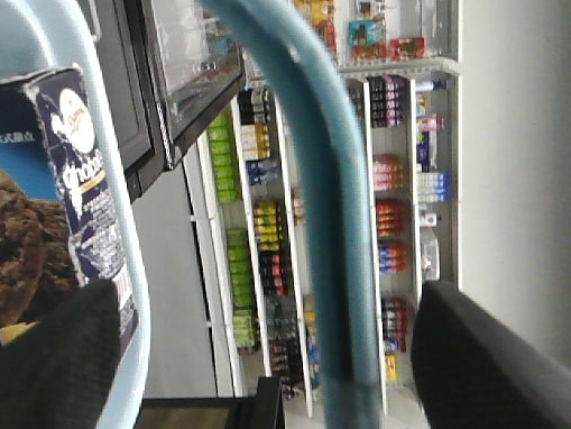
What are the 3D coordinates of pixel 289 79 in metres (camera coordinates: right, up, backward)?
(0.001, 0.021, -0.086)

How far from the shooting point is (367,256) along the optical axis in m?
0.10

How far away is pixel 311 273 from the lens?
99 millimetres

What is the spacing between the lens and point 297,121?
0.09m

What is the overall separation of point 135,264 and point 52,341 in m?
0.19

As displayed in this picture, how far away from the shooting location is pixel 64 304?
0.10 metres

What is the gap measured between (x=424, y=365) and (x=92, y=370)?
6.6 cm

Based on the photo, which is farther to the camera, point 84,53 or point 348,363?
point 84,53

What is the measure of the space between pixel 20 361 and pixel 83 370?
0.72 inches

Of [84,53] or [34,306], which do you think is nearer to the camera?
[34,306]

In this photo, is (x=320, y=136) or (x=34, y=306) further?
(x=34, y=306)

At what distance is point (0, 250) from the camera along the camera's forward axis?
198 mm

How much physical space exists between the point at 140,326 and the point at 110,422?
0.142ft

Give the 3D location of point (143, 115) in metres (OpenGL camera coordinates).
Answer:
(-0.189, 0.132, -0.725)

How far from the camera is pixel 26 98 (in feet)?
0.60

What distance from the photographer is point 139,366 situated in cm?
27.0

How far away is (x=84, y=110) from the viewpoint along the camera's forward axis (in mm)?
218

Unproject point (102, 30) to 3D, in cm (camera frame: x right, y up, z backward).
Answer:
(-21.1, 21.2, -62.5)

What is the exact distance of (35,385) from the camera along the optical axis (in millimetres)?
79

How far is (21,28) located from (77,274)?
0.11 metres

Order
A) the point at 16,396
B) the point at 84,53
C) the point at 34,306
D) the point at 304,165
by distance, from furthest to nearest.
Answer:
1. the point at 84,53
2. the point at 34,306
3. the point at 304,165
4. the point at 16,396

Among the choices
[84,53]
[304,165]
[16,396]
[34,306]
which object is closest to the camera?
[16,396]

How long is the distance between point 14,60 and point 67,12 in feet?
0.10
